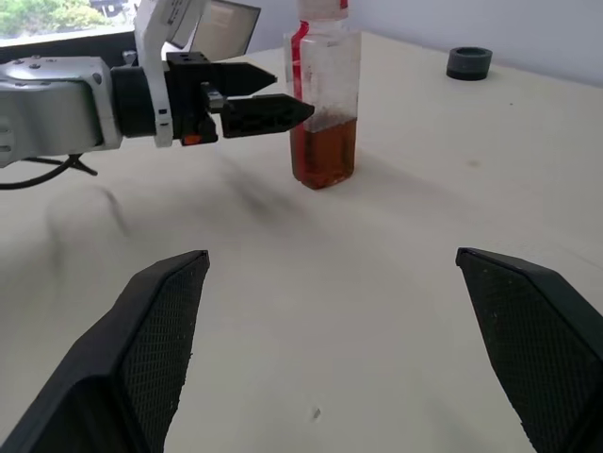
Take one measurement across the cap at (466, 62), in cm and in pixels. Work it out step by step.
Actual size ≈ 6.1 cm
Endpoints: (448, 59), (489, 67)
Size in the image = √((489 - 448)² + (67 - 59)²) = 42 px
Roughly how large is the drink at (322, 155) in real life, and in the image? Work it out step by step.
Actual size ≈ 5.8 cm
Endpoints: (292, 159), (354, 152)
Size in the image = √((354 - 292)² + (159 - 152)²) = 62 px
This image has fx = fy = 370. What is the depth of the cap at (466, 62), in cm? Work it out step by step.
Distance from the camera = focal length · actual size / size in the image = 370 · 6.1 / 42 = 53.7 cm
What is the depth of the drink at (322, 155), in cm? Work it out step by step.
Distance from the camera = focal length · actual size / size in the image = 370 · 5.8 / 62 = 34.6 cm
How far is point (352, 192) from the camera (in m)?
0.344
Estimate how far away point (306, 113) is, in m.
0.291
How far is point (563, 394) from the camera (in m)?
0.063
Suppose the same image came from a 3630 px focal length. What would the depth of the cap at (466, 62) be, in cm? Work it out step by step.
Distance from the camera = focal length · actual size / size in the image = 3630 · 6.1 / 42 = 527.2 cm
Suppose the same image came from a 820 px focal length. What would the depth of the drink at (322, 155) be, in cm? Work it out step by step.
Distance from the camera = focal length · actual size / size in the image = 820 · 5.8 / 62 = 76.7 cm
